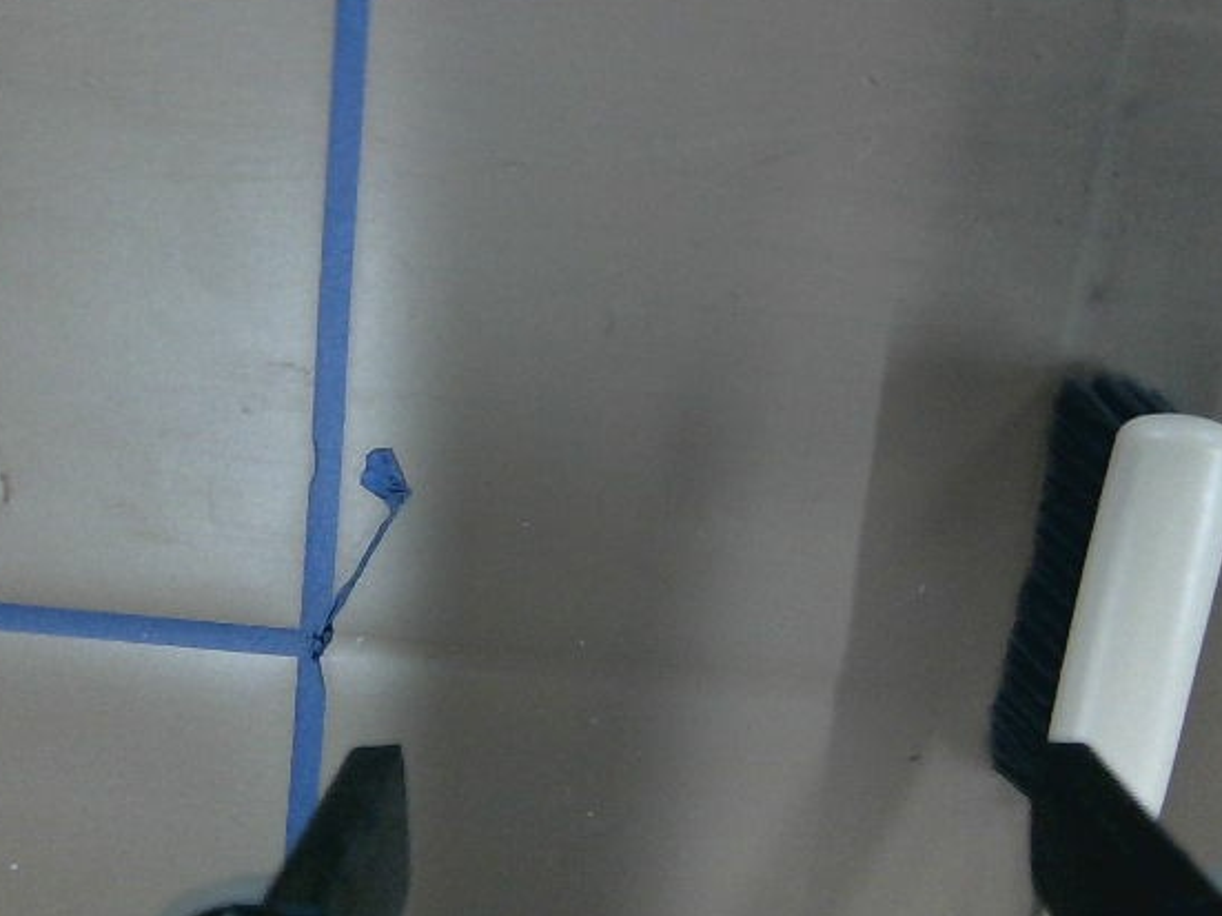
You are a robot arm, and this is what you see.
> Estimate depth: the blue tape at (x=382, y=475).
Looking through the camera, the blue tape at (x=382, y=475) is about 33.6 cm away.
